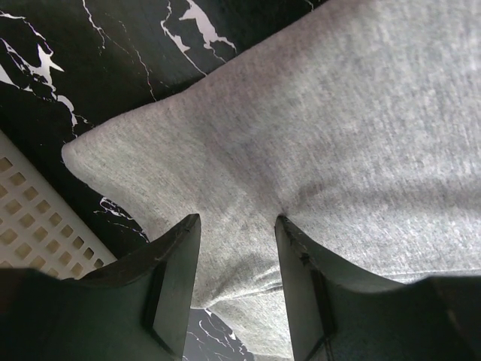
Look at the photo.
Along the gripper's pointing direction, the grey cloth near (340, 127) lies ahead of the fingertips by 0.7 centimeters.
To grasp the grey cloth, the jaws have to slide right.
The distance between the camera and the white basket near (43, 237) comes out to 16.9 centimeters.
Relative to the gripper, the white basket is on the left.
